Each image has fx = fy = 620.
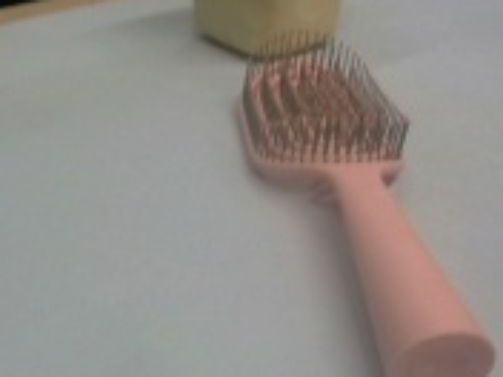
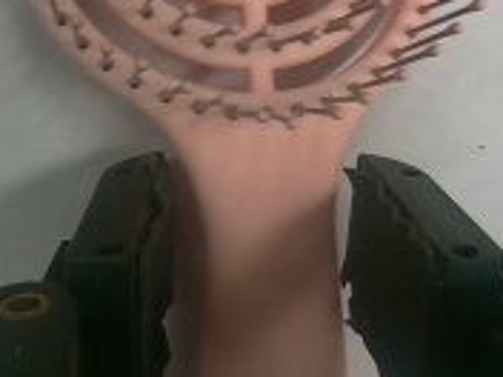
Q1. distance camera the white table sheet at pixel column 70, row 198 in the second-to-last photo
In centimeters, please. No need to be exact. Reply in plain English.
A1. The z-distance from the camera to the white table sheet at pixel column 70, row 198 in the second-to-last photo is 27 cm.

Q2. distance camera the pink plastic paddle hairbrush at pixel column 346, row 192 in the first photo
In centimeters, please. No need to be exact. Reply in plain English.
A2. From where the picture was taken, the pink plastic paddle hairbrush at pixel column 346, row 192 in the first photo is about 24 cm away.

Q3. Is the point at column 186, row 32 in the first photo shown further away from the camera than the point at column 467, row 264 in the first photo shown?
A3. Yes.

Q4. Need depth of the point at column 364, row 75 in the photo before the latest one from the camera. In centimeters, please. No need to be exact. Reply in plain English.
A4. Along the camera's viewing axis, the point at column 364, row 75 in the photo before the latest one is 39 cm out.

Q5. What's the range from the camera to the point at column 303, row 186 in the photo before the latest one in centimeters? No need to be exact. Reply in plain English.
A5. The camera is separated from the point at column 303, row 186 in the photo before the latest one by 28 cm.

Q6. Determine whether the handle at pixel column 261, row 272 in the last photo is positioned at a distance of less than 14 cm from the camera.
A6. Yes.

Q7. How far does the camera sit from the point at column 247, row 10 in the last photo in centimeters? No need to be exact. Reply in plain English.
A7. Along the camera's viewing axis, the point at column 247, row 10 in the last photo is 9 cm out.

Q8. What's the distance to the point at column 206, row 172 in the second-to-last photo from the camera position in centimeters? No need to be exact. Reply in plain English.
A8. The z-distance from the camera to the point at column 206, row 172 in the second-to-last photo is 29 cm.

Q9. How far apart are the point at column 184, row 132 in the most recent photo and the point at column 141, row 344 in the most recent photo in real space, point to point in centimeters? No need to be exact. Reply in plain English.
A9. The estimated distance from the point at column 141, row 344 in the most recent photo to the point at column 184, row 132 in the most recent photo is 3 cm.

